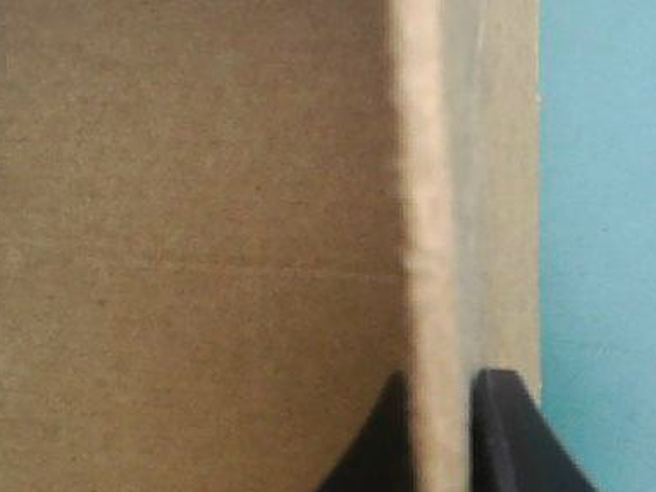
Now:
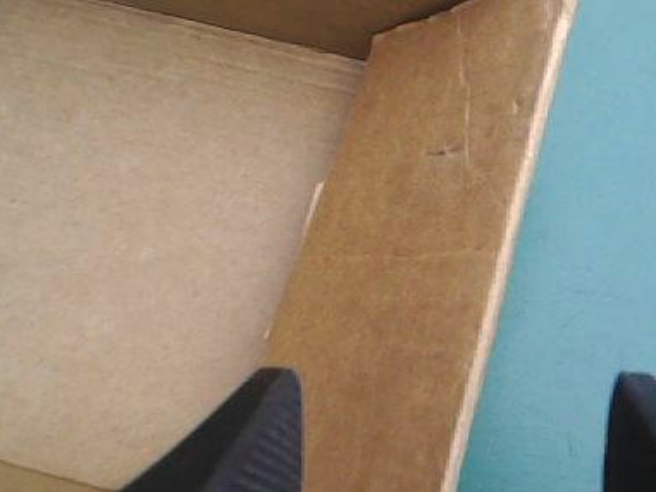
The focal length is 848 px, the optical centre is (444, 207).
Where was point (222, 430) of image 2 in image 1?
on the gripper
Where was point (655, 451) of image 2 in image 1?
on the gripper
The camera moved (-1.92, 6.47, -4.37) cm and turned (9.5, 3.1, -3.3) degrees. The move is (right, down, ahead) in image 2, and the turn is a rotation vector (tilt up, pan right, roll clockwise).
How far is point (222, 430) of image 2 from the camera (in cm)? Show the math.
Same point in image 1: it moves with the camera, so can't triangulate
Depth by eye ≈ 9.7 cm
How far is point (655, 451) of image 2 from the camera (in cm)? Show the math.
Same point in image 1: it moves with the camera, so can't triangulate
Depth by eye ≈ 9.8 cm
